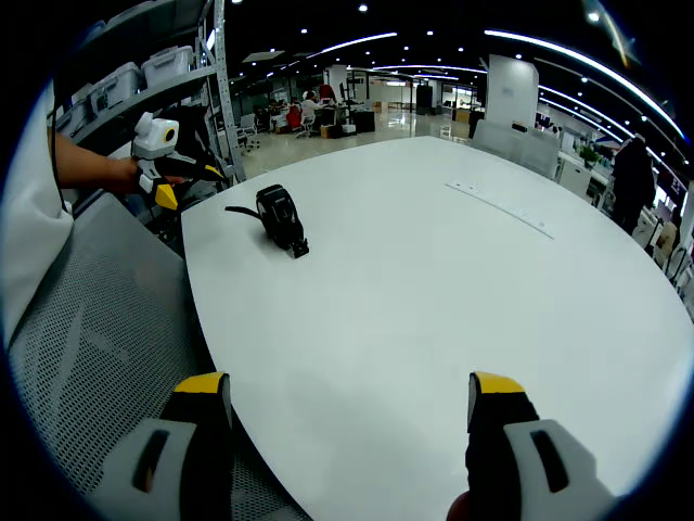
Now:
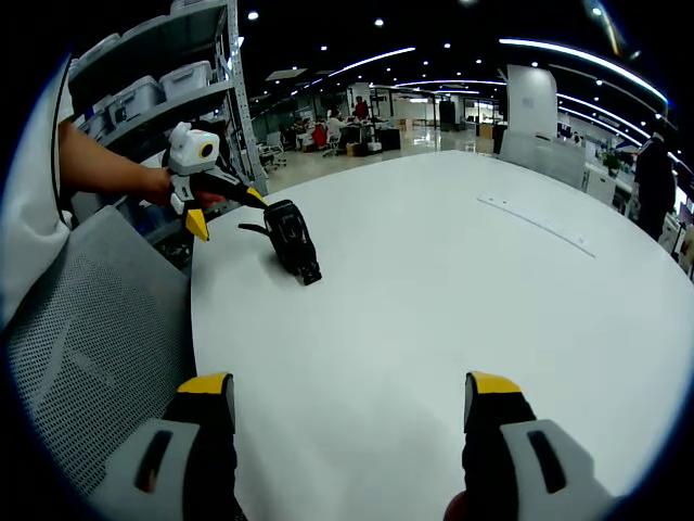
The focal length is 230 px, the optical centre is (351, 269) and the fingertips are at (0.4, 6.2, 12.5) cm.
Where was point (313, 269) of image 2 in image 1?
[302, 244]
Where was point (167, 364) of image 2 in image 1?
[177, 339]
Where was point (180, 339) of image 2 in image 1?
[185, 316]
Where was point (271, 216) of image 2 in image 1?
[264, 199]
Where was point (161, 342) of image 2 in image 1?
[169, 319]
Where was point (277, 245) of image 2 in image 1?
[267, 225]
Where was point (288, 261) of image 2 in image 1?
[279, 238]
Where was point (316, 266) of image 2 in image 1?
[304, 242]
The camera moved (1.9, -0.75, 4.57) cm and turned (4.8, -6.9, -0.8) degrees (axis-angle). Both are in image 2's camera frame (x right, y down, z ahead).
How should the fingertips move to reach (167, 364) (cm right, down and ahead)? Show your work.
Same point in image 1: (177, 339)
Lens distortion: too large to triangulate
Depth by eye ≈ 17.7 cm
Right of the camera ≈ -20.4 cm
Down from the camera ≈ 10.5 cm
Offset = (right, down, depth) − fingertips = (-20.4, 10.5, 17.7) − (0.4, 6.2, 12.5) = (-20.8, 4.3, 5.2) cm
Between the fingers? no
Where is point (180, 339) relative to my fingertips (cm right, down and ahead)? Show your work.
Same point in image 1: (185, 316)
Lens distortion: too large to triangulate
Depth by eye ≈ 22.8 cm
Right of the camera ≈ -22.2 cm
Down from the camera ≈ 9.1 cm
Offset = (right, down, depth) − fingertips = (-22.2, 9.1, 22.8) − (0.4, 6.2, 12.5) = (-22.6, 2.9, 10.3) cm
Between the fingers? no
